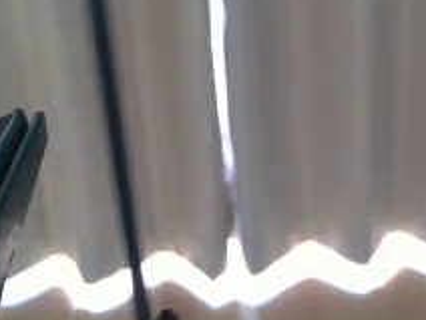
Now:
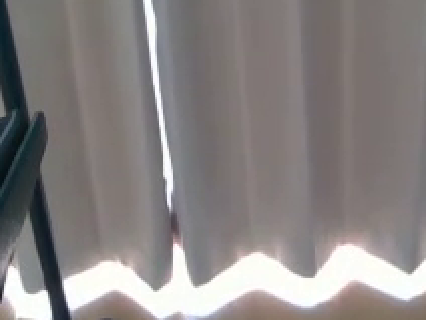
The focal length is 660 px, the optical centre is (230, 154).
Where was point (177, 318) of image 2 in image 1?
[235, 307]
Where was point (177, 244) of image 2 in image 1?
[233, 234]
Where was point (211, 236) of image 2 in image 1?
[269, 225]
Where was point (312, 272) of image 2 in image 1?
[365, 260]
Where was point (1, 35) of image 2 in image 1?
[96, 26]
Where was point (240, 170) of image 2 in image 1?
[296, 160]
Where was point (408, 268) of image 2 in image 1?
out of view
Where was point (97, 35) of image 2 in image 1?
[159, 27]
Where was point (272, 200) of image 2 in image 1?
[326, 189]
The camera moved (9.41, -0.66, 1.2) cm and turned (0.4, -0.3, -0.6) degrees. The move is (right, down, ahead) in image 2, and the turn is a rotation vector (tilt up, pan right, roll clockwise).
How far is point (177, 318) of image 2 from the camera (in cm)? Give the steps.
Same point in image 1: (235, 307)
Lens distortion: small
Corrected for the turn = (235, 307) rotated by (-0.4, 0.3, 0.6) degrees = (237, 312)
Disparity in x = 237 − 177 = 60 px
Pixels from centre = 237 − 230 = 7 px
Depth = (focal length × move right − pixels from centre × move ahead) ÷ disparity = (660 × 9.41 − 7 × 1.2) ÷ 60 = (6210.6 − 8.4) ÷ 60 = 6202.2 ÷ 60 = 103.4 cm
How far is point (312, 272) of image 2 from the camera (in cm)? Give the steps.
Same point in image 1: (365, 260)
Lens distortion: small
Corrected for the turn = (365, 260) rotated by (-0.4, 0.3, 0.6) degrees = (368, 266)
Disparity in x = 368 − 312 = 56 px
Pixels from centre = 368 − 230 = 138 px
Depth = (focal length × move right − pixels from centre × move ahead) ÷ disparity = (660 × 9.41 − 138 × 1.2) ÷ 56 = (6210.6 − 165.6) ÷ 56 = 6045 ÷ 56 = 107.9 cm
